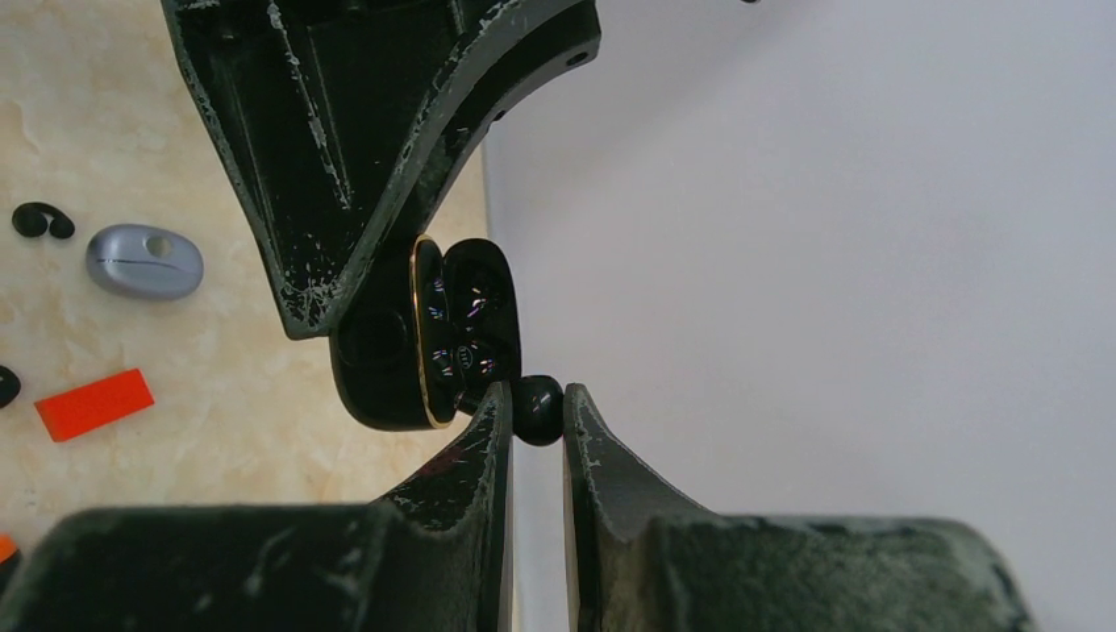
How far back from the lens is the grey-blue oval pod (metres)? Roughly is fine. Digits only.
0.35
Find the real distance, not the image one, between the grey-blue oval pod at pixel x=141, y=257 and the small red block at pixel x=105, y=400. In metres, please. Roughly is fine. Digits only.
0.09
